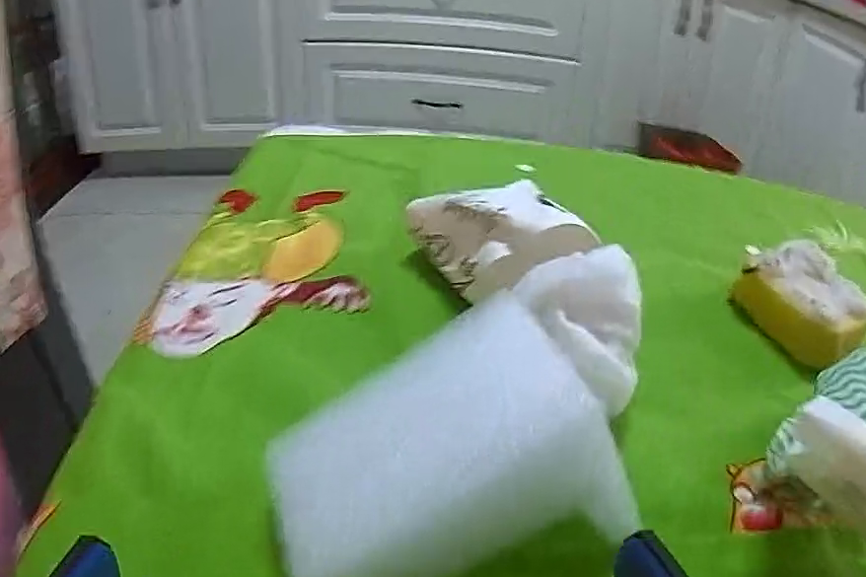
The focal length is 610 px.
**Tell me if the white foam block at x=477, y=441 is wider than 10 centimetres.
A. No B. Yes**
A

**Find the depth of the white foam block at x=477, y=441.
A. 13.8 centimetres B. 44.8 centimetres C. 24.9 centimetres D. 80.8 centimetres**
A

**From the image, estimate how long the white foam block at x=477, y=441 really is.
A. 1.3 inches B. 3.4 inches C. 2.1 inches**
B

